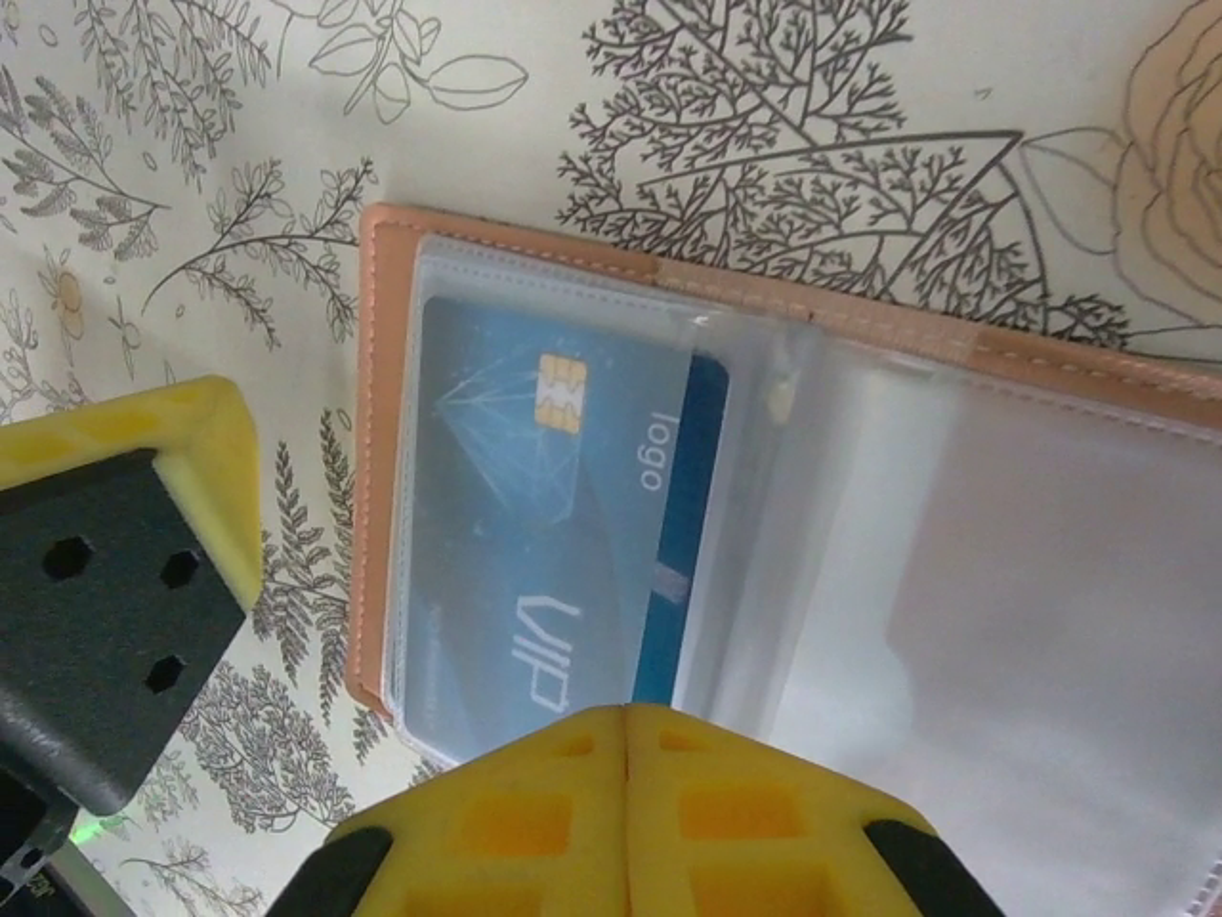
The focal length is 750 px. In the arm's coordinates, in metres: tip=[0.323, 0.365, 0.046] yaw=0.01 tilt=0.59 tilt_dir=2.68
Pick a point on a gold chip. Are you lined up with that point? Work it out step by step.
Gold chip: pixel (560, 392)
Going straight down, the gripper lands at: (696, 674)
Error right in the picture ≈ -0.022 m
Error up in the picture ≈ 0.041 m
Picture right, in the arm's axes = (cos(yaw), sin(yaw)) = (cos(0.01), sin(0.01)) = (1.000, 0.010)
Picture up, in the arm's axes = (-sin(yaw), cos(yaw)) = (-0.010, 1.000)
Move = error right · picture right + error up · picture up = -0.022 · (1.000, 0.010) + 0.041 · (-0.010, 1.000) = (-0.022, 0.041) m
Goal = tip + move = (0.323, 0.365) + (-0.022, 0.041) = (0.301, 0.406) m
Distance to move = √((-0.022)² + 0.041²) = 0.047 m
Lined up (within 0.02 m)? 0.047 ≥ 0.02, so no
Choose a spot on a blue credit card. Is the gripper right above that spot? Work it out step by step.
Blue credit card: pixel (554, 516)
Going straight down, the gripper lands at: (696, 674)
Error right in the picture ≈ -0.024 m
Error up in the picture ≈ 0.022 m
Picture right, in the arm's axes = (cos(yaw), sin(yaw)) = (cos(0.01), sin(0.01)) = (1.000, 0.010)
Picture up, in the arm's axes = (-sin(yaw), cos(yaw)) = (-0.010, 1.000)
Move = error right · picture right + error up · picture up = -0.024 · (1.000, 0.010) + 0.022 · (-0.010, 1.000) = (-0.024, 0.022) m
Goal = tip + move = (0.323, 0.365) + (-0.024, 0.022) = (0.299, 0.387) m
Distance to move = √((-0.024)² + 0.022²) = 0.033 m
Lined up (within 0.02 m)? 0.033 ≥ 0.02, so no
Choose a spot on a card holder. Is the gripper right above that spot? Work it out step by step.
Card holder: pixel (377, 459)
Going straight down, the gripper lands at: (696, 674)
Error right in the picture ≈ -0.073 m
Error up in the picture ≈ 0.026 m
Picture right, in the arm's axes = (cos(yaw), sin(yaw)) = (cos(0.01), sin(0.01)) = (1.000, 0.010)
Picture up, in the arm's axes = (-sin(yaw), cos(yaw)) = (-0.010, 1.000)
Move = error right · picture right + error up · picture up = -0.073 · (1.000, 0.010) + 0.026 · (-0.010, 1.000) = (-0.073, 0.025) m
Goal = tip + move = (0.323, 0.365) + (-0.073, 0.025) = (0.250, 0.390) m
Distance to move = √((-0.073)² + 0.025²) = 0.077 m
Lined up (within 0.02 m)? 0.077 ≥ 0.02, so no
